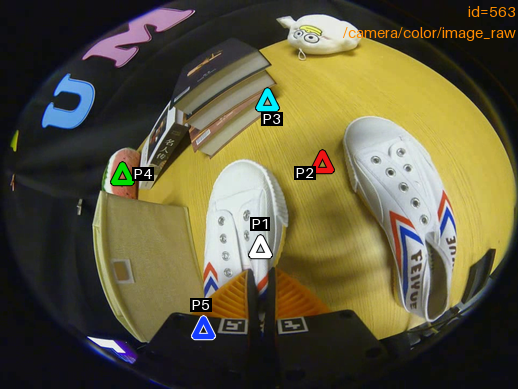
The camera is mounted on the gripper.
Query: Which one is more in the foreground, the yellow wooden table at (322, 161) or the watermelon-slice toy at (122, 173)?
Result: The yellow wooden table.
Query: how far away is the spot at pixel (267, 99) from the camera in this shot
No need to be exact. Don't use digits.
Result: Twenty-six centimetres.
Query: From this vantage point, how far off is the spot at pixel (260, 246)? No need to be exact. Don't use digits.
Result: Thirteen centimetres.
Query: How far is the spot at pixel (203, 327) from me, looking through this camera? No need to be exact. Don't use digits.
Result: Five centimetres.
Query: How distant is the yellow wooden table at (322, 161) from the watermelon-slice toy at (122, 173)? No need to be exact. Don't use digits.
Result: Sixty-one centimetres.
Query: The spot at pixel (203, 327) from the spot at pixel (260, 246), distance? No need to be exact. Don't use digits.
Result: Nine centimetres.
